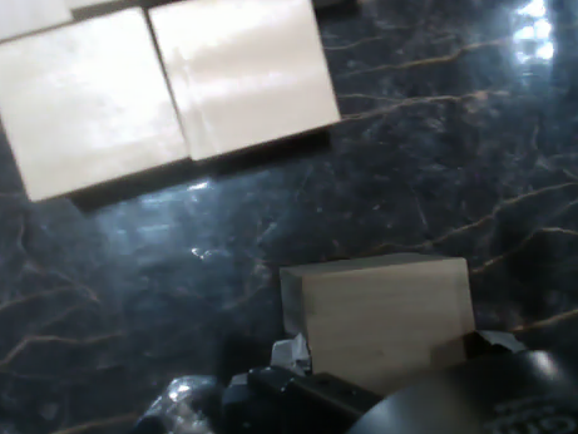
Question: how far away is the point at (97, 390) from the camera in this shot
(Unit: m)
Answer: 0.27 m.

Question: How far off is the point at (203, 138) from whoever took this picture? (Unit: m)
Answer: 0.22 m.

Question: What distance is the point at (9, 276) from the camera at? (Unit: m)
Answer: 0.27 m.

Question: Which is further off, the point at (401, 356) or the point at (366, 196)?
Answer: The point at (366, 196).

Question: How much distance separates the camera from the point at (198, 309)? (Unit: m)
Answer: 0.28 m.

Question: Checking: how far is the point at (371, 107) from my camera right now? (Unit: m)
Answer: 0.28 m.

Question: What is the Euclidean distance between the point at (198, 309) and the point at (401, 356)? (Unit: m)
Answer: 0.12 m.

